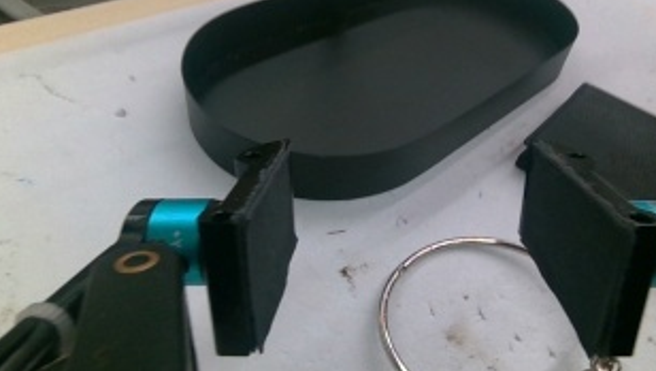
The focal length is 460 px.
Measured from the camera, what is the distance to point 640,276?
0.230ft

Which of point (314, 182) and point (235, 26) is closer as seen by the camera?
point (314, 182)

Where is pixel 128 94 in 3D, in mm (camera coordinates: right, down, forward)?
(-113, -52, 274)

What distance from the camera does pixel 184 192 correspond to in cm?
22.5

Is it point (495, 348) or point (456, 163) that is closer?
point (495, 348)

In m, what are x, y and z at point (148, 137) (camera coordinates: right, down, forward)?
(-0.094, -0.025, 0.251)

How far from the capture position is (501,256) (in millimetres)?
209

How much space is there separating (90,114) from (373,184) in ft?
0.523

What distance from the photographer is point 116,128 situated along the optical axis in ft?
0.832

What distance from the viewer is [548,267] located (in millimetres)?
95

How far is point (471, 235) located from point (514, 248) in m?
0.020

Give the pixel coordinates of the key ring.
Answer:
[454, 325]

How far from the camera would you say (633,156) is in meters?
0.234

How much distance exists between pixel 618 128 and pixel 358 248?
0.556 feet

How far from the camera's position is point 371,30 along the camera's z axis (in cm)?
34.3

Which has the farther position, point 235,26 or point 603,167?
point 235,26

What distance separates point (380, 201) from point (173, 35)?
195mm

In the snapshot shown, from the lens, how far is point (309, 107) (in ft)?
0.899
